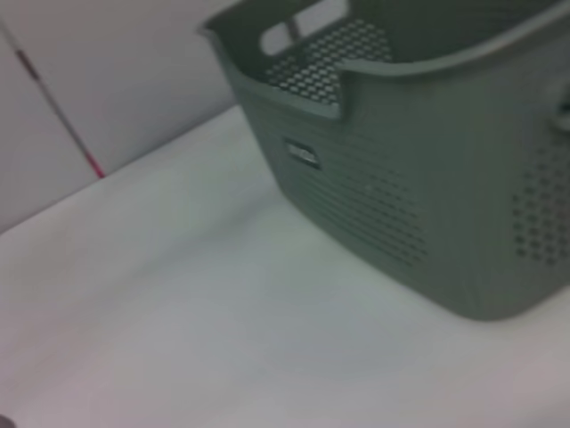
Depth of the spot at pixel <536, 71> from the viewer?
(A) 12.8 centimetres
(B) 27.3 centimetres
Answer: B
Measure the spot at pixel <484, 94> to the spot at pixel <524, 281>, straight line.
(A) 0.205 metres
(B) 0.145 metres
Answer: B
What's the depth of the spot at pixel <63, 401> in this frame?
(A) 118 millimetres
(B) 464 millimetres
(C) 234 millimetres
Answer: B
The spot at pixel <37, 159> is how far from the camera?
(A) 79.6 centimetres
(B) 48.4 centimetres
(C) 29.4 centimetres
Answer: A
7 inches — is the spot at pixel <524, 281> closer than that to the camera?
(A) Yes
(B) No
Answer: B
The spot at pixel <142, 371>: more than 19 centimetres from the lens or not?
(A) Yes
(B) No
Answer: A
